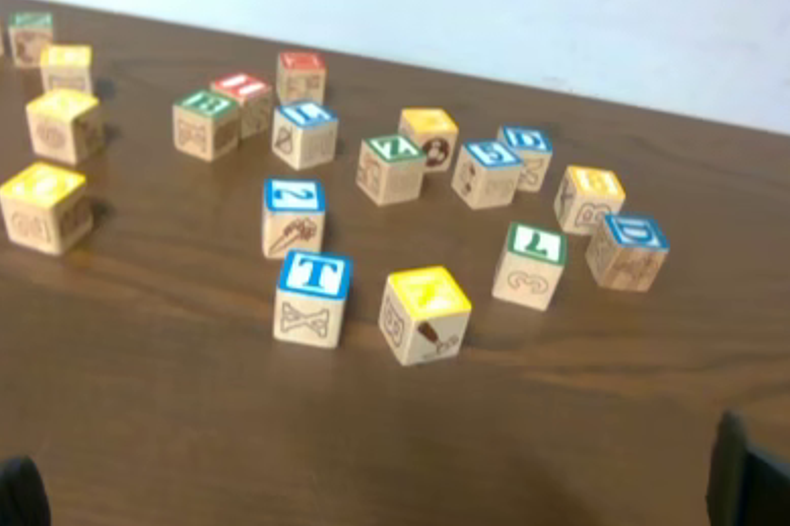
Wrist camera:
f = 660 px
Prompt: Quick check: width of the yellow cube @ <425, 313>?
Response: 4.1 cm

Prompt: i need the depth for the yellow cube @ <425, 313>
Response: 28.1 cm

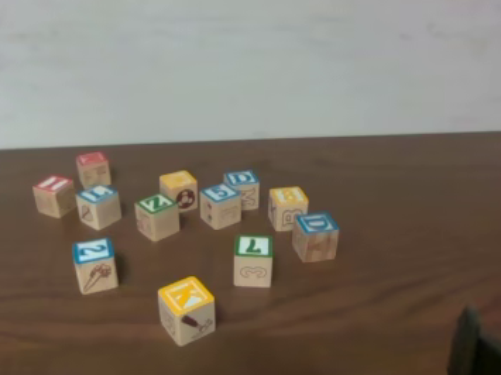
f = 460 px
Prompt: Quick check: width of the yellow block @ <188, 309>?
Response: 4.1 cm

Prompt: i need the depth for the yellow block @ <188, 309>
Response: 30.1 cm

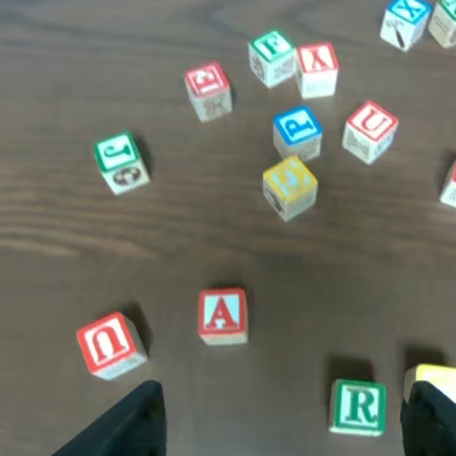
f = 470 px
Prompt: Quick check: width of the cube @ <222, 315>?
Response: 3.1 cm

Prompt: i need the depth for the cube @ <222, 315>
Response: 29.6 cm

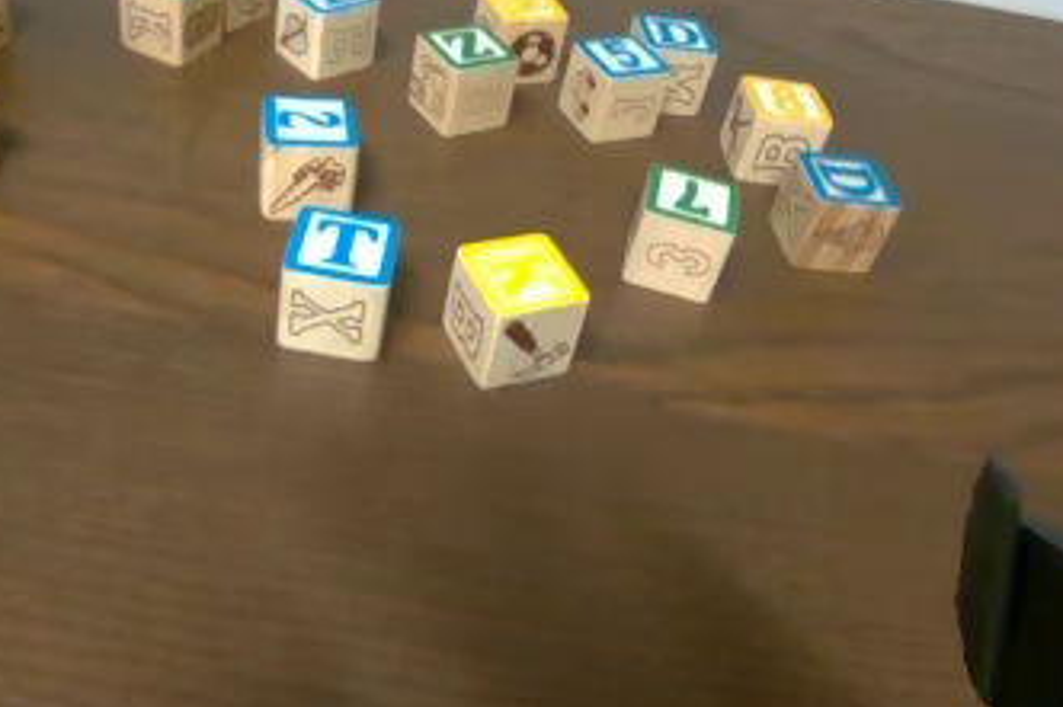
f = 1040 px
Prompt: Quick check: width of the plain yellow cube @ <517, 302>?
Response: 4.4 cm

Prompt: i need the depth for the plain yellow cube @ <517, 302>
Response: 28.2 cm

